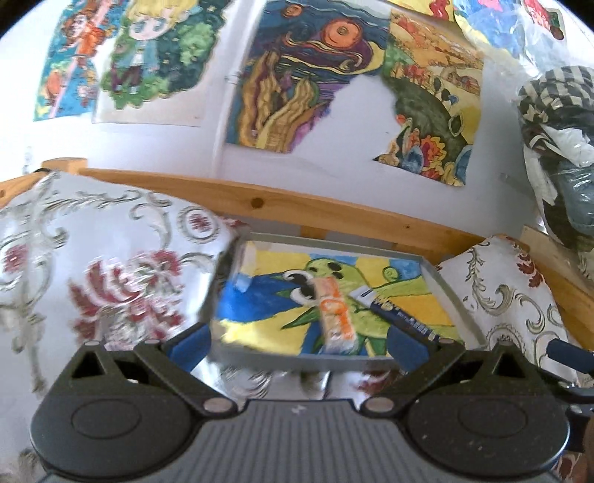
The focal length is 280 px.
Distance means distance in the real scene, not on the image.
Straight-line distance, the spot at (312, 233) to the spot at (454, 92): 18.0in.
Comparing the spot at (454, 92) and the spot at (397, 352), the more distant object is the spot at (454, 92).
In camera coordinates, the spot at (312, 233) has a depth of 19.3in.
